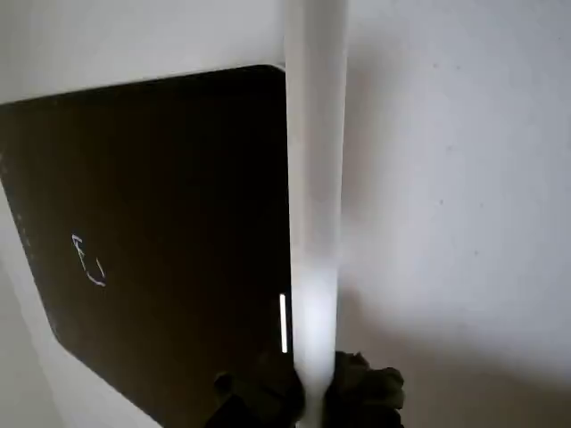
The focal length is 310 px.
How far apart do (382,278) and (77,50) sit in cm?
20.4

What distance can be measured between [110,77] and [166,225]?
0.307 feet

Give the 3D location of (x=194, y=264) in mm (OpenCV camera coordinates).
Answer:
(-29, 13, 137)

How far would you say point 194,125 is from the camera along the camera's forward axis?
0.111 meters

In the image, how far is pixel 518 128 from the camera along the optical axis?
3.23 inches

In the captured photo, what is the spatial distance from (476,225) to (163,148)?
4.49 inches

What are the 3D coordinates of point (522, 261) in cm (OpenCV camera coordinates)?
(7.7, 0.8, 9.1)

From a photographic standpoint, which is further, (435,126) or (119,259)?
(119,259)

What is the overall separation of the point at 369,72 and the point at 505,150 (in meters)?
0.045

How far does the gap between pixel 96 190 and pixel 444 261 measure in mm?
168

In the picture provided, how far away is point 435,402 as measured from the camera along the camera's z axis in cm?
12.3

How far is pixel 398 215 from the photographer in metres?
0.107

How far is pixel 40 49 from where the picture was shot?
0.659 ft

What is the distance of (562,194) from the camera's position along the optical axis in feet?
0.266

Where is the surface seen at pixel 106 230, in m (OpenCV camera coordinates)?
(-0.088, -0.002, 0.177)

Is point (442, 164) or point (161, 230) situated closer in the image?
point (442, 164)

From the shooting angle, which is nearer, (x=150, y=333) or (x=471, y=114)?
(x=471, y=114)

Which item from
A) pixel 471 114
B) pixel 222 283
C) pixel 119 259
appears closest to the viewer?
pixel 471 114

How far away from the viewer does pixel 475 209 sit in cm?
9.4

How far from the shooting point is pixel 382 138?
102 millimetres

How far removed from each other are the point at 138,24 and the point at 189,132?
2.91 inches

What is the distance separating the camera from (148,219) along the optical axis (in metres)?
0.148

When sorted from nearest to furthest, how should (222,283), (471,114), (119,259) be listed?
(471,114) → (222,283) → (119,259)
